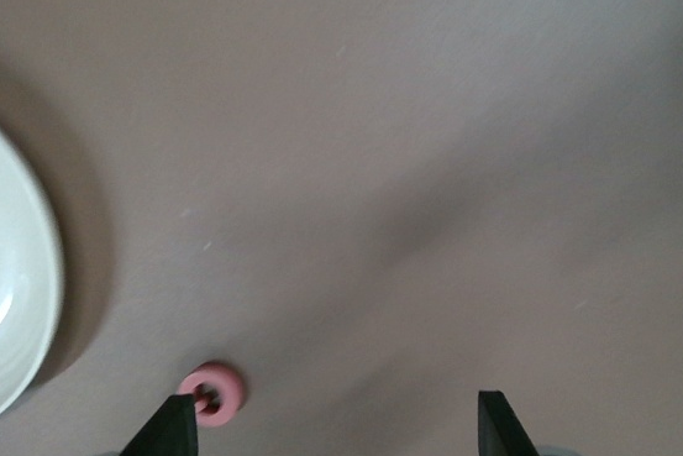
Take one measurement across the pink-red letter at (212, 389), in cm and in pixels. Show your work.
True size ≈ 3.3 cm
Edges: (198, 368), (233, 418)
Apparent size = √((233 - 198)² + (418 - 368)²) = 61 px
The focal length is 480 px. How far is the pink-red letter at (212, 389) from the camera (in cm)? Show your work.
Distance from the camera = focal length · true size / apparent size = 480 · 3.3 / 61 = 26.0 cm
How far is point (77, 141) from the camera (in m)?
0.246
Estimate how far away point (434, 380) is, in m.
0.256
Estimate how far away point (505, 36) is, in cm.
22.6
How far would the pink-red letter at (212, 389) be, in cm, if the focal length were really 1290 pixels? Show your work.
Distance from the camera = focal length · true size / apparent size = 1290 · 3.3 / 61 = 69.8 cm
